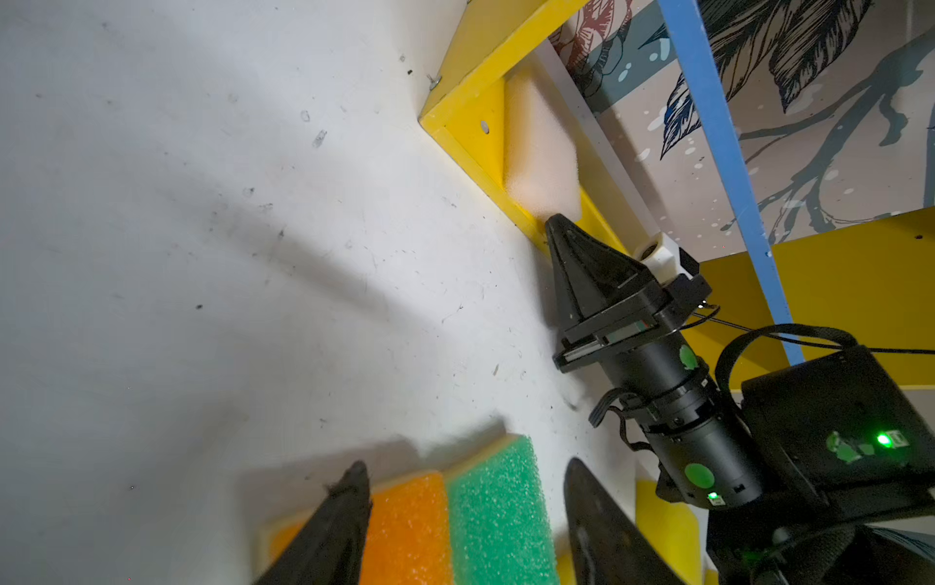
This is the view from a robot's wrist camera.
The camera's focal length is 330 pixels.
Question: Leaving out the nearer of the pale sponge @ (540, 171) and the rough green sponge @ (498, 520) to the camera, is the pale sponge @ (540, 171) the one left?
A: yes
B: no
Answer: A

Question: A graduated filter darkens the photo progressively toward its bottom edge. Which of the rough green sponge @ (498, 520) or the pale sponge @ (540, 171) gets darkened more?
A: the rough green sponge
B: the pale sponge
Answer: A

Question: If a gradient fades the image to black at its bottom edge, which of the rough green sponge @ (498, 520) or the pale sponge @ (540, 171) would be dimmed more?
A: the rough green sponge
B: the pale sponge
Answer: A

